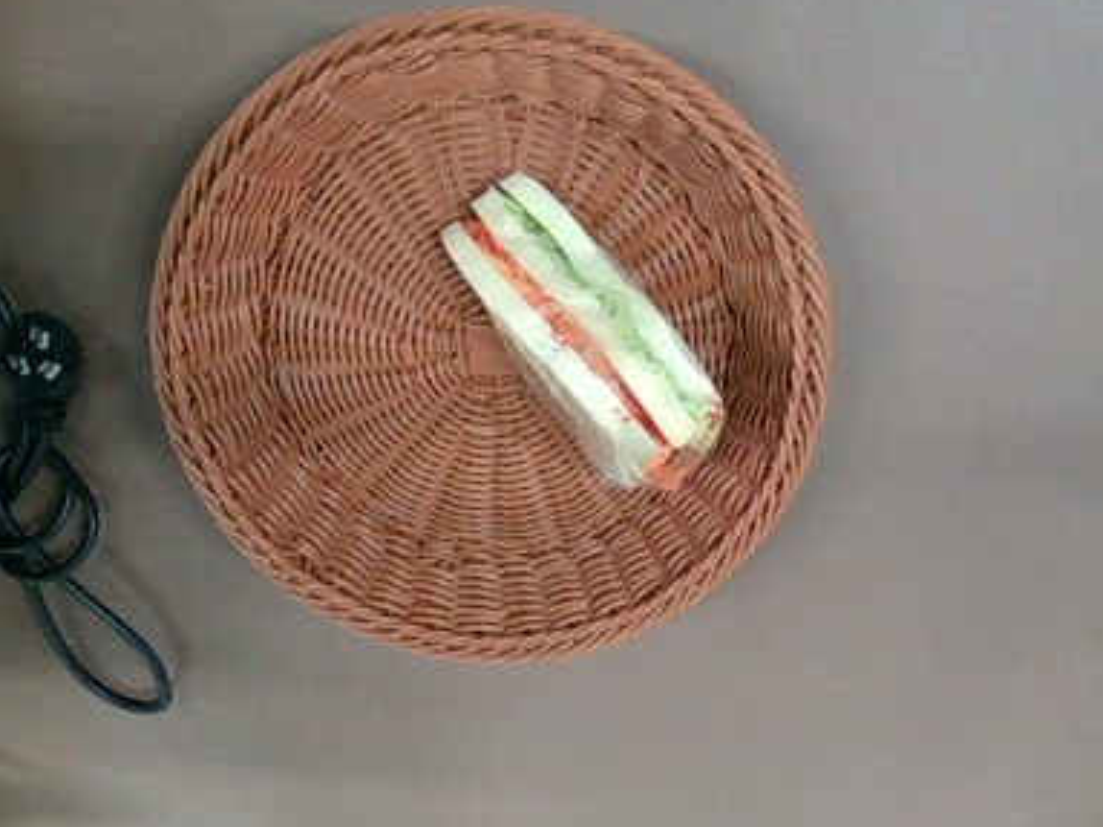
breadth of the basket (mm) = 289
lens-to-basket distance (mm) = 548
